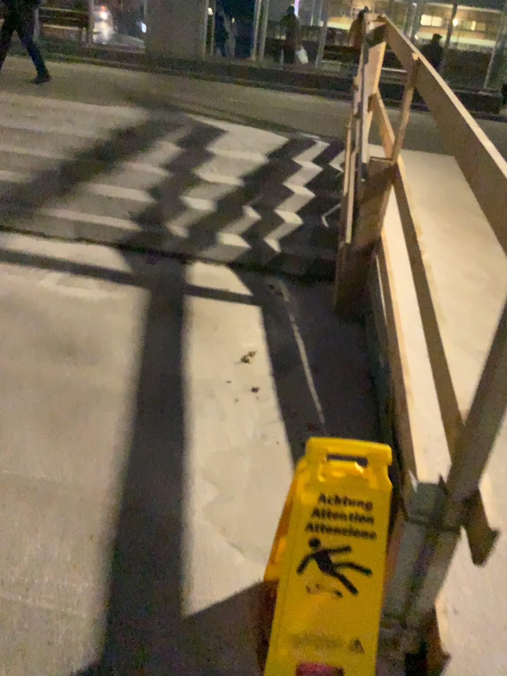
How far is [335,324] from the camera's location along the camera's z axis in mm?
3561

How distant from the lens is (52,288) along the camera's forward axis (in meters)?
3.62

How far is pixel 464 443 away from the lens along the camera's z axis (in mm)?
1211

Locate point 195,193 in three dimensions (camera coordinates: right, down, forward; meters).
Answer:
(-0.47, -1.14, 4.70)

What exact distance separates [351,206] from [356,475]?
2.87 metres

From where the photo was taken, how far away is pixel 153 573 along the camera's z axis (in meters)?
1.69

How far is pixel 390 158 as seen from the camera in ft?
10.6

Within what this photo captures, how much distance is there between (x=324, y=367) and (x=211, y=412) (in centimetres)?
77

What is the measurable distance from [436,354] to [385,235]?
1.58 meters

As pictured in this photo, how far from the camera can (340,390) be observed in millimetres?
2816

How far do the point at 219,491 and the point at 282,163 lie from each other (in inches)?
141

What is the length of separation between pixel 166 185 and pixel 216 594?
12.4 ft

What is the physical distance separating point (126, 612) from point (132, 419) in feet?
3.14

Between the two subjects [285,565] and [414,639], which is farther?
[414,639]

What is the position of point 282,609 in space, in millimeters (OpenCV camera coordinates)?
(73, 678, 1376)

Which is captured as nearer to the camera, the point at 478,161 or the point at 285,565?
the point at 285,565

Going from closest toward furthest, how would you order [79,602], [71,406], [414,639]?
[414,639] < [79,602] < [71,406]

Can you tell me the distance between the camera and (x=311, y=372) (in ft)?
9.78

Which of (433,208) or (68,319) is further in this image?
(433,208)

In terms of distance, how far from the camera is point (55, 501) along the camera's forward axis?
191cm

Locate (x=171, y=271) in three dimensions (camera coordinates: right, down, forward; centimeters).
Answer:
(-58, -42, 409)

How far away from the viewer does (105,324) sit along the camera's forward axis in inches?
126

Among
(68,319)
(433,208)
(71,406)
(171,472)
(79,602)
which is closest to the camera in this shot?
(79,602)
